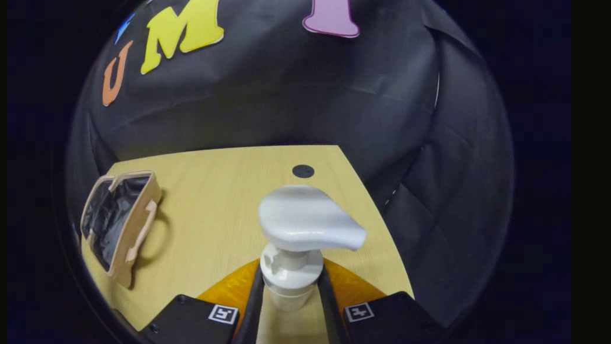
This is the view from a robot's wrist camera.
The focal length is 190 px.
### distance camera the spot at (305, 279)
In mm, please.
96

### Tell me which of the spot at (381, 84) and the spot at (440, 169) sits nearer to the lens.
spot at (381, 84)

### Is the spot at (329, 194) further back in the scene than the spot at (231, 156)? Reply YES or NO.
NO

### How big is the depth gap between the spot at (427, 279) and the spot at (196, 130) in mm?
97

